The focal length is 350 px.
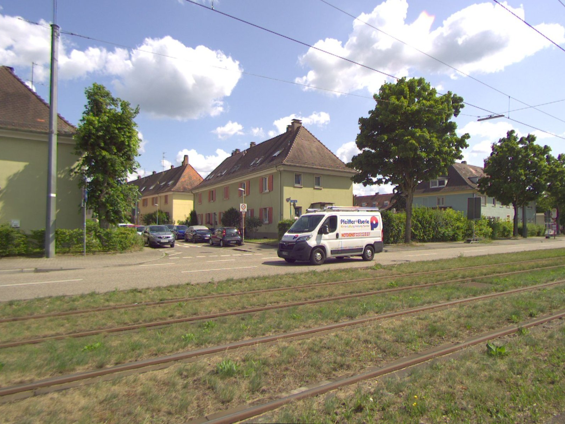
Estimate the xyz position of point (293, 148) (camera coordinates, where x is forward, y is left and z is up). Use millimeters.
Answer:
(31819, -1037, 5530)

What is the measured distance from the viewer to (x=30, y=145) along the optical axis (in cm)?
1966

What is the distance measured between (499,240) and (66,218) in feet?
114

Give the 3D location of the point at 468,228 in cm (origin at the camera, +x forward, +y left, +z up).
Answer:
(3564, -1899, -161)

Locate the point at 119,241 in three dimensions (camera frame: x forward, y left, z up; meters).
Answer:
(18.76, 8.81, -1.56)

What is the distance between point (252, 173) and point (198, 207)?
53.9 feet

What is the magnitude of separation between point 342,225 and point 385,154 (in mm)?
14670

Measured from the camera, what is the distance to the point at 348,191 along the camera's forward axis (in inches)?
1340

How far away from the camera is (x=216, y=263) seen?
579 inches

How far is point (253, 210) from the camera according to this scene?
34.3 meters

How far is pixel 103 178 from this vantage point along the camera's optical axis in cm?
1920

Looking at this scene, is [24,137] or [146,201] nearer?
[24,137]

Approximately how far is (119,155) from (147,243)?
7216 mm

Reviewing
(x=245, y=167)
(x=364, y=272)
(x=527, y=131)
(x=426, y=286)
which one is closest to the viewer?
(x=426, y=286)

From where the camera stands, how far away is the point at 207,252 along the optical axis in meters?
20.0

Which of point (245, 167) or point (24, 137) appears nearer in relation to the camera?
point (24, 137)

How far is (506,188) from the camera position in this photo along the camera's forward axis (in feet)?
131

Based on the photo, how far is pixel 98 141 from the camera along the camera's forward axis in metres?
18.9

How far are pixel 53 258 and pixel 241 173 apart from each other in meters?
21.2

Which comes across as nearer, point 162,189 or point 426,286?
point 426,286

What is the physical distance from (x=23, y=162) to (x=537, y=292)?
23795mm

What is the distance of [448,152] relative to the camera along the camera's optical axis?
27.2 meters

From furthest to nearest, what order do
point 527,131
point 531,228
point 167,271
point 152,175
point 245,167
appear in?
point 152,175 > point 531,228 > point 527,131 > point 245,167 > point 167,271
